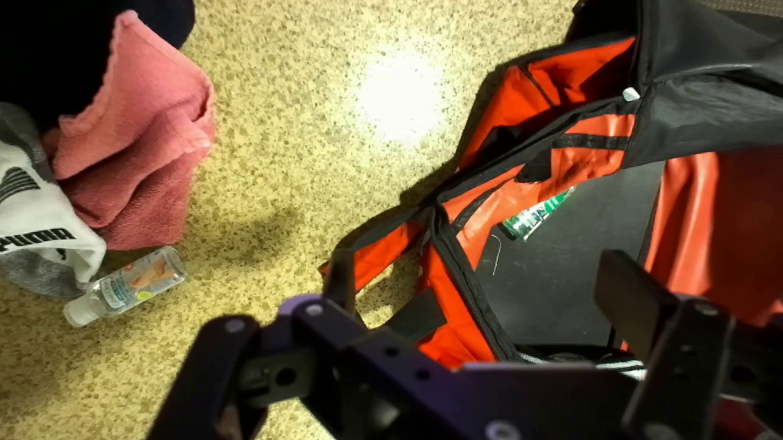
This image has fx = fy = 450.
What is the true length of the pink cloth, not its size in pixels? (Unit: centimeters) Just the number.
16.8
